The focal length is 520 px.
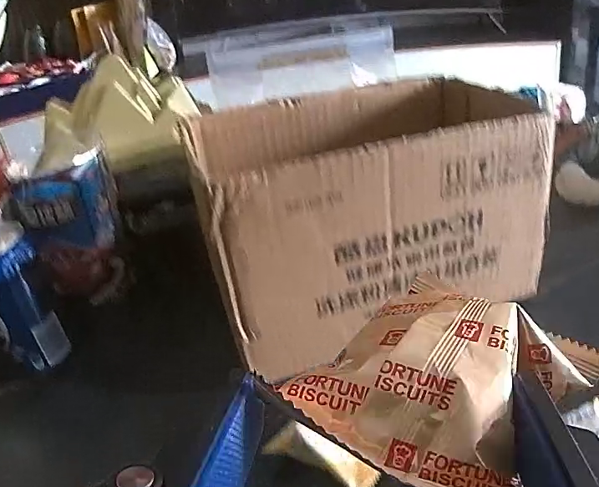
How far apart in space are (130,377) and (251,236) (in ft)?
0.570

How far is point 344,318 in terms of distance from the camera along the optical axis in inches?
12.70

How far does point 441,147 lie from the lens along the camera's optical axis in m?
0.279

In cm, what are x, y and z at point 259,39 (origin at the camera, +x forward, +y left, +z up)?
(161.4, 14.9, 67.4)

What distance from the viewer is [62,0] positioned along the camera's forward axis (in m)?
1.492

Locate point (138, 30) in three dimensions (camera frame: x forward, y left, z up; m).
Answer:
(1.433, 0.514, 0.645)

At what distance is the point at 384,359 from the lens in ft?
0.358

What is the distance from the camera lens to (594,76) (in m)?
1.912

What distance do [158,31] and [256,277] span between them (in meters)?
1.432

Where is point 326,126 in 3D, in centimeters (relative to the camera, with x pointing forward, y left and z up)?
(41.0, -2.0, 9.5)

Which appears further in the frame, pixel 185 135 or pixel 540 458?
pixel 185 135

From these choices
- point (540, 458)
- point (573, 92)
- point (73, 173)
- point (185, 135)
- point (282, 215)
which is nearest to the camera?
point (540, 458)

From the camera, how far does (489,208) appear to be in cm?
31.2

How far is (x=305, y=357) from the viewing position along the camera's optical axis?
0.331m

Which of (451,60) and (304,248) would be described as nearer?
(304,248)

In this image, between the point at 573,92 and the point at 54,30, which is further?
the point at 54,30

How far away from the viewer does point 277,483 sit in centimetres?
27.7

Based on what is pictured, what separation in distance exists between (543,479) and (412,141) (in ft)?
0.713

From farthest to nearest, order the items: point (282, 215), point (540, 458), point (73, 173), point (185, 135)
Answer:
point (73, 173), point (185, 135), point (282, 215), point (540, 458)

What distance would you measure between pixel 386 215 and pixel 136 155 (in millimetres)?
310

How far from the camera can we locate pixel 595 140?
1.746 ft

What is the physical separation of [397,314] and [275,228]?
155 mm

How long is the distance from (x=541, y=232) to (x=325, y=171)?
7.05 inches
